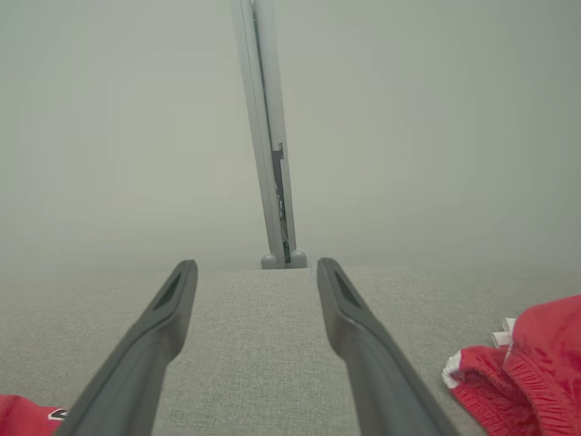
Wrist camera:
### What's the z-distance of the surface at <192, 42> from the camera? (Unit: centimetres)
approx. 58.8 cm

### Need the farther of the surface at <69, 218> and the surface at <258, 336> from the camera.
the surface at <69, 218>

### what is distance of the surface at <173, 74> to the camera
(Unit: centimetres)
approx. 60.8 cm

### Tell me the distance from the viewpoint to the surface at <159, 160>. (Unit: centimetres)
approx. 66.5 cm

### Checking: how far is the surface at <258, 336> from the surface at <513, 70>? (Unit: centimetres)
approx. 64.4 cm

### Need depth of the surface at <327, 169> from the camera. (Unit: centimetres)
approx. 66.5 cm

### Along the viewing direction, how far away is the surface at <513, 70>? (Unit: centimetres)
approx. 58.5 cm

